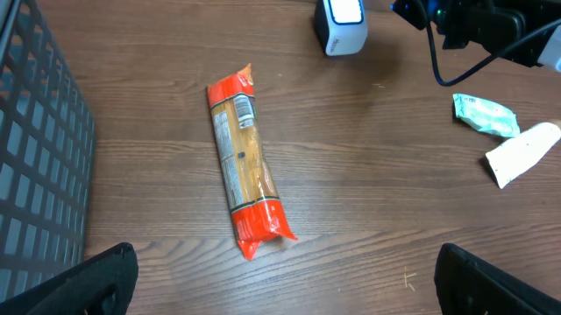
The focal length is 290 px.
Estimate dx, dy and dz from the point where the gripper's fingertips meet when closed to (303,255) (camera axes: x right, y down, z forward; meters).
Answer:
(0.034, 0.115, 0.336)

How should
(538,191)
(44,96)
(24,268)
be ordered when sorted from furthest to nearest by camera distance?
1. (538,191)
2. (44,96)
3. (24,268)

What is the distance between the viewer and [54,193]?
0.29 meters

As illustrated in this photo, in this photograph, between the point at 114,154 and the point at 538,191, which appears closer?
the point at 114,154

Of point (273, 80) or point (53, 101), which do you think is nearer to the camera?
point (53, 101)

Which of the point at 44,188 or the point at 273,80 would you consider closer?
the point at 44,188

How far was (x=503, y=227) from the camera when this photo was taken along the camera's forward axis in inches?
20.31

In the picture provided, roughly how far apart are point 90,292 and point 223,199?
37.4 centimetres

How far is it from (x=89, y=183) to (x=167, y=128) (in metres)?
0.14

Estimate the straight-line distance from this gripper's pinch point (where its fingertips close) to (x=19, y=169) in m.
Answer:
0.25

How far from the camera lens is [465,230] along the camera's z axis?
0.50 metres

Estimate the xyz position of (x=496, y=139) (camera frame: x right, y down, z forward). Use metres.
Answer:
(0.458, -0.040, 0.600)

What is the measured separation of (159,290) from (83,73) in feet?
1.27

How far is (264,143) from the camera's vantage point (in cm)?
49.6

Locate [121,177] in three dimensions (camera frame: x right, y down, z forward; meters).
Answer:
(-0.243, 0.029, 0.430)

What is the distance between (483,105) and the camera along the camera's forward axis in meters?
0.58

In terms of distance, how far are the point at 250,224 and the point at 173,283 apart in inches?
5.12

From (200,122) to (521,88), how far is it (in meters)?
0.76

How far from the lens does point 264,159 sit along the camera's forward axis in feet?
1.44

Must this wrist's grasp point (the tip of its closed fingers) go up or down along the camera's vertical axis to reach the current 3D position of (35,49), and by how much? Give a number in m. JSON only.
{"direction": "up", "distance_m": 0.134}

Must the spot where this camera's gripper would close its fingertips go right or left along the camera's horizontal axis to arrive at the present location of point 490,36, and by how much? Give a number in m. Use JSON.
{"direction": "right", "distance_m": 0.219}

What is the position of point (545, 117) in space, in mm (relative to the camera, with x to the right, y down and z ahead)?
(616, -94, 657)

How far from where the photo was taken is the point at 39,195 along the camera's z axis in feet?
0.84

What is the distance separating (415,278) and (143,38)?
2.111 feet

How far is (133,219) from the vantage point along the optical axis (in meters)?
0.41

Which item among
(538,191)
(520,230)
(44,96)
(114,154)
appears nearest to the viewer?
(44,96)

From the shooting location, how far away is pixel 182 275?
1.285 ft
